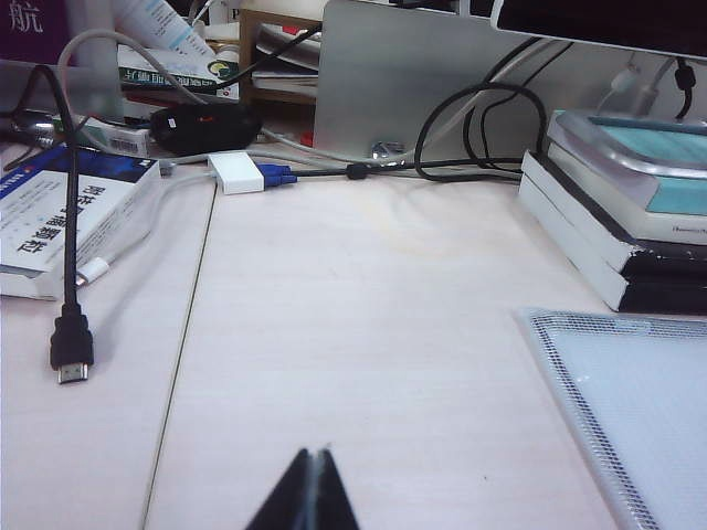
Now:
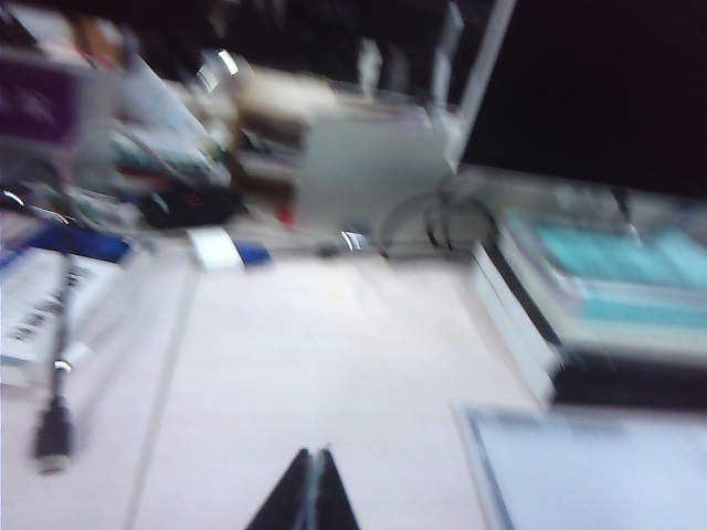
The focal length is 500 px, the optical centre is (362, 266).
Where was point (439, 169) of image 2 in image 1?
[476, 72]
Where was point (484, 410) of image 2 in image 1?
[550, 315]
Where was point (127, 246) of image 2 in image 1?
[142, 167]
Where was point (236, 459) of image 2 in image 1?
[279, 367]
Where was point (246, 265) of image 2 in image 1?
[271, 188]
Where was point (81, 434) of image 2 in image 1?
[105, 345]
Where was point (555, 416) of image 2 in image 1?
[631, 320]
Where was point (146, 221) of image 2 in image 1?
[162, 148]
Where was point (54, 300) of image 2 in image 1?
[67, 216]
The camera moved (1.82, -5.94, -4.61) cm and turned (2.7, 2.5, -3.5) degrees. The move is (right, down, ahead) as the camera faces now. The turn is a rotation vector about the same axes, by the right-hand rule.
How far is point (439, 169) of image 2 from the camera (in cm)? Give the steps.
In image 1: (476, 72)
Lens distortion: small
Corrected for the turn = (476, 72) rotated by (-2.7, -2.5, 3.5) degrees = (462, 107)
Parallax in y = 107 − 169 = -62 px
Pixels from centre = 107 − 266 = -159 px
Depth = (focal length × move down − pixels from centre × move ahead) ÷ parallax = (500 × (-5.94) − (-159) × (-4.61)) ÷ (-62) = (-2970 − 732.99) ÷ (-62) = -3702.99 ÷ (-62) = 59.7 cm
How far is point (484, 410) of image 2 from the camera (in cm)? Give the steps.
In image 1: (550, 315)
Lens distortion: small
Corrected for the turn = (550, 315) rotated by (-2.7, -2.5, 3.5) degrees = (523, 349)
Parallax in y = 349 − 410 = -61 px
Pixels from centre = 349 − 266 = 83 px
Depth = (focal length × move down − pixels from centre × move ahead) ÷ parallax = (500 × (-5.94) − 83 × (-4.61)) ÷ (-61) = (-2970 − (-382.63)) ÷ (-61) = -2587.37 ÷ (-61) = 42.4 cm
